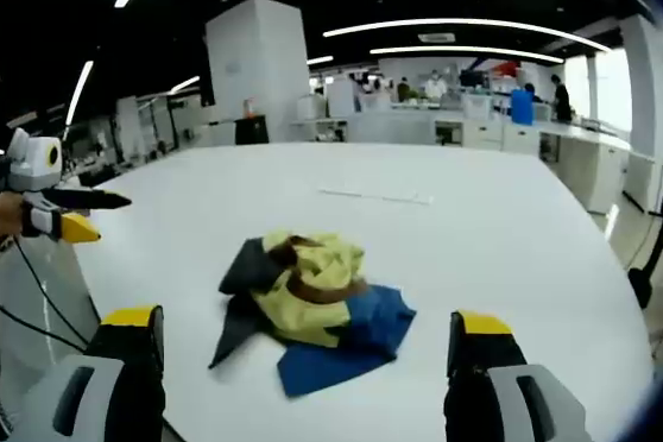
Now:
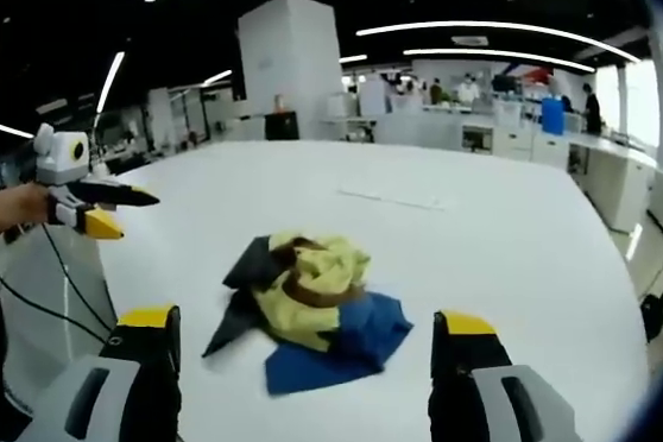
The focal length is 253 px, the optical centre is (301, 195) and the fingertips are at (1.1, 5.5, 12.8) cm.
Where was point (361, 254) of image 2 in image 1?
[357, 249]
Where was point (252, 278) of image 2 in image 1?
[250, 281]
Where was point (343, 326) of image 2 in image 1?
[353, 319]
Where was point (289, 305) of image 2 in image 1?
[294, 305]
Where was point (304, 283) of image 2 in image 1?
[307, 280]
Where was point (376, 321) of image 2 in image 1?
[382, 311]
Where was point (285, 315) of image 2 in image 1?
[291, 315]
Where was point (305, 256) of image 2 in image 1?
[305, 253]
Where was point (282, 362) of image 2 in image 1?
[294, 364]
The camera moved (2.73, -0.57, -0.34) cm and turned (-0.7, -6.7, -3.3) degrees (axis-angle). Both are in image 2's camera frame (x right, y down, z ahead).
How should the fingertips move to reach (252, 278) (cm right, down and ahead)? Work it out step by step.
In image 1: (250, 281)
Lens distortion: small
Without the rotation = (250, 281) rotated by (0.7, 6.7, 3.3) degrees = (276, 274)
Disparity in x = 276 - 252 = 24 px
Pixels from centre = 276 - 301 = -25 px
Depth = (focal length × move right - pixels from centre × move ahead) / disparity = (253 × 2.73 - (-25) × (-0.34)) / 24 = (690.69 - 8.5) / 24 = 682.19 / 24 = 28.4 cm
Right of the camera ≈ -5.8 cm
Down from the camera ≈ 9.9 cm
From the fingertips = (right, down, depth) - fingertips = (-5.8, 9.9, 28.4) - (1.1, 5.5, 12.8) = (-6.9, 4.4, 15.6) cm
Between the fingers? no
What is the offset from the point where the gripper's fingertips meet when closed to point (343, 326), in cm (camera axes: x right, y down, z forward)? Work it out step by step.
In image 1: (353, 319)
Lens distortion: large, but it has little effect on this depth
Without the rotation = (353, 319) rotated by (0.7, 6.7, 3.3) degrees = (377, 323)
Disparity in x = 377 - 343 = 34 px
Pixels from centre = 377 - 301 = 76 px
Depth = (focal length × move right - pixels from centre × move ahead) / disparity = (253 × 2.73 - 76 × (-0.34)) / 34 = (690.69 - (-25.84)) / 34 = 716.53 / 34 = 21.1 cm
Right of the camera ≈ 3.9 cm
Down from the camera ≈ 12.2 cm
From the fingertips = (right, down, depth) - fingertips = (3.9, 12.2, 21.1) - (1.1, 5.5, 12.8) = (2.8, 6.7, 8.3) cm
Between the fingers? no
